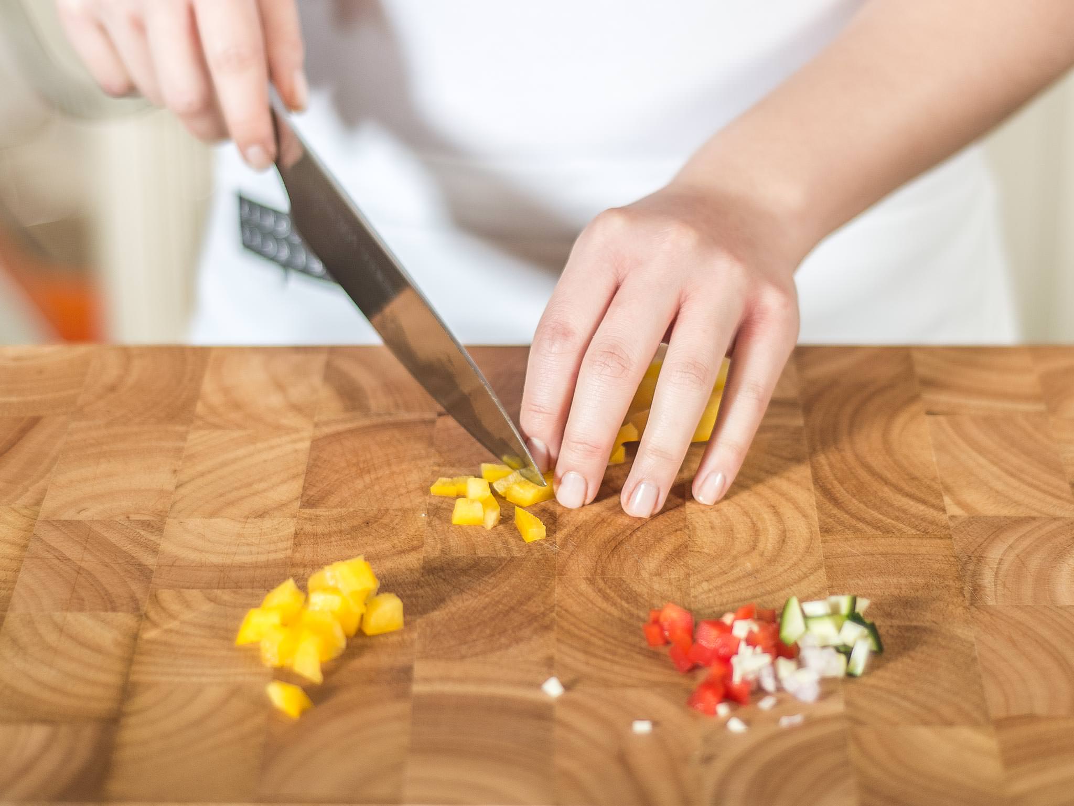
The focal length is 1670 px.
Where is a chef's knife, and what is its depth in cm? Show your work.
Location: (392, 301)
Opposite edges: (273, 107), (534, 481)
Apparent size = sqrt((534 - 273)^2 + (481 - 107)^2) = 456 px
True size: about 16.5 cm
Depth = focal length * true size / apparent size = 1670 * 16.5 / 456 = 60.4 cm
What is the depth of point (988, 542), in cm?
58.0
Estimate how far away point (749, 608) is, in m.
0.544
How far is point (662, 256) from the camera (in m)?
0.586
